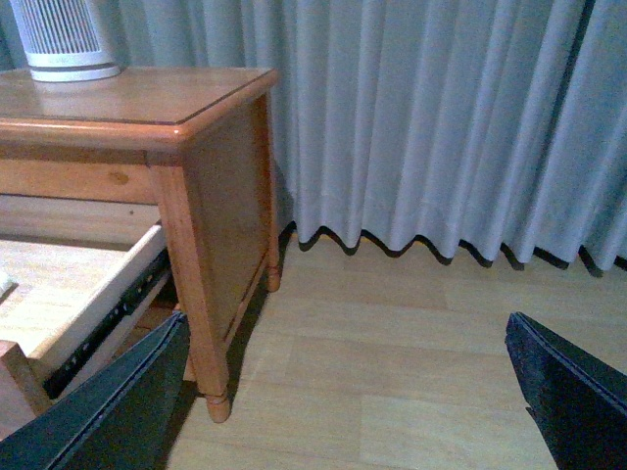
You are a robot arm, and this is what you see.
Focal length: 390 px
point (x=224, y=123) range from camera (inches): 20.2
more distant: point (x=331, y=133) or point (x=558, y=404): point (x=331, y=133)
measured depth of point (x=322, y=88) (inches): 35.1
